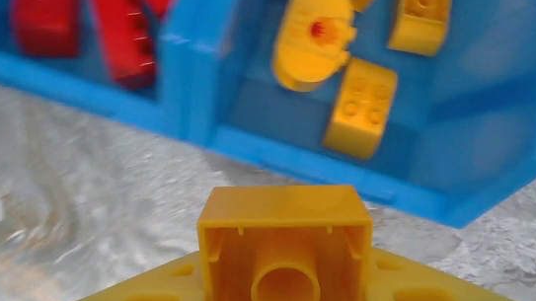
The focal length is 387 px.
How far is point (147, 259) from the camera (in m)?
0.242
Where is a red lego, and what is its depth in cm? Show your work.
Location: (121, 24)
Edges: (97, 36), (146, 25)
Size in pixels = √((146 − 97)² + (36 − 25)²) = 50 px
Physical size ≈ 2.8 cm
Depth = focal length × physical size / size in pixels = 387 × 2.8 / 50 = 21.7 cm
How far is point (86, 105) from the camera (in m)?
0.197
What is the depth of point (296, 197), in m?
0.083
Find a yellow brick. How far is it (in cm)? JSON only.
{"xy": [286, 226], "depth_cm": 7.2}
